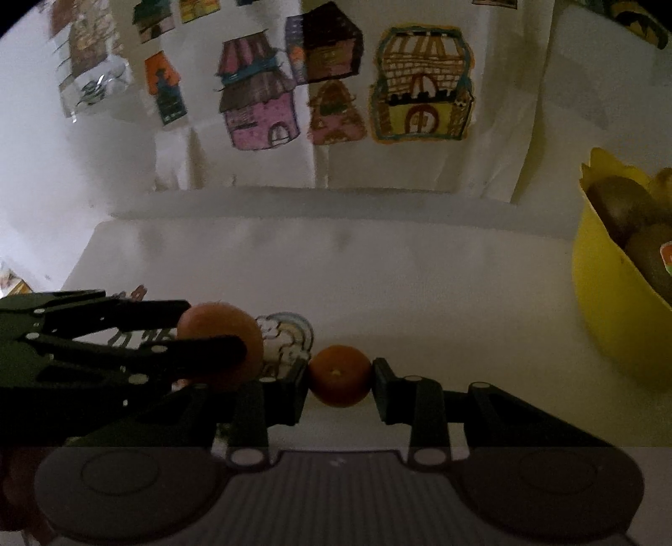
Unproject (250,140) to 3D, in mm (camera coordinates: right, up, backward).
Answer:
(-82, 142, -257)

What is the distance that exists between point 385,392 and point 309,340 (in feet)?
0.397

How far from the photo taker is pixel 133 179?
0.314m

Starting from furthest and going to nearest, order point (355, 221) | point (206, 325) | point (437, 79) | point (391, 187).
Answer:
point (355, 221) > point (391, 187) > point (437, 79) > point (206, 325)

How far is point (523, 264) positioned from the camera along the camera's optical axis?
24.1 centimetres

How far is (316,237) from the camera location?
0.945 ft

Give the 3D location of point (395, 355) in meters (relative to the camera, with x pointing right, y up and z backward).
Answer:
(0.038, -0.043, -0.203)

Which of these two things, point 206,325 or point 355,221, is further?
point 355,221

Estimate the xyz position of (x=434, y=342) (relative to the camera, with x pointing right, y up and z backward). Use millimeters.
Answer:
(67, -34, -206)

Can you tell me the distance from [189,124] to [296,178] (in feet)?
0.420

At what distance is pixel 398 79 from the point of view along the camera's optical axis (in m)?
0.196

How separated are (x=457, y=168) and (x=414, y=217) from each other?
0.065 meters

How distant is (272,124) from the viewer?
242 millimetres

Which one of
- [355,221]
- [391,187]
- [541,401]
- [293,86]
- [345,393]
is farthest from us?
[355,221]

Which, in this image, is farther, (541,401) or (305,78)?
(305,78)

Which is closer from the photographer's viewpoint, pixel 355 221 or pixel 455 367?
pixel 455 367

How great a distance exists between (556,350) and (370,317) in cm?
14.6

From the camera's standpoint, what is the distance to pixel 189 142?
0.865 ft

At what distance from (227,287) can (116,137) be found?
24.8 centimetres

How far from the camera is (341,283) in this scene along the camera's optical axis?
0.816ft

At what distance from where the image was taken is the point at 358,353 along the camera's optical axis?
0.133 m

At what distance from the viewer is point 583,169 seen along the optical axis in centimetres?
16.9

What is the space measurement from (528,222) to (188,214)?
0.380 metres
